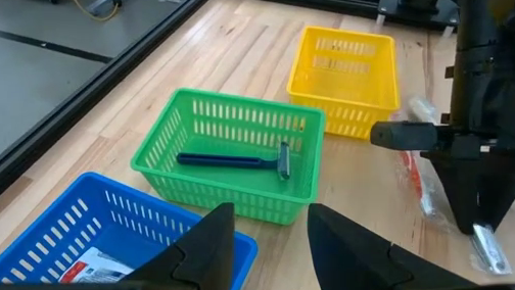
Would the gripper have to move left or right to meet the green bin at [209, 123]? left
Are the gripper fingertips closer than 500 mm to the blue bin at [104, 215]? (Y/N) Y
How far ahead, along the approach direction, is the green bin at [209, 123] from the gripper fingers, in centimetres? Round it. 25
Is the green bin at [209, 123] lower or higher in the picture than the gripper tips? higher
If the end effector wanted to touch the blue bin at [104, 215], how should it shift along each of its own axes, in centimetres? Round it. left: 13 / down: 8 / forward: 15
